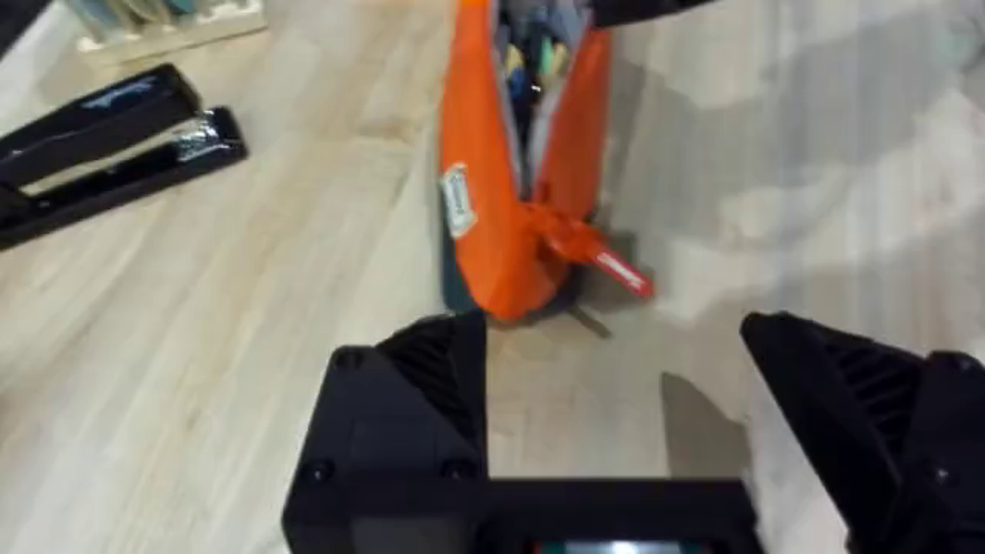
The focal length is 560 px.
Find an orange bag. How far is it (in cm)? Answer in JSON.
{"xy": [520, 233], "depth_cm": 24.8}
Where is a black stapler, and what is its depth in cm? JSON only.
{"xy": [128, 140], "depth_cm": 32.0}
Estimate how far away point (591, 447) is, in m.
0.29
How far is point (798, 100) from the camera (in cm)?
38.7
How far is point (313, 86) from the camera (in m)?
0.39
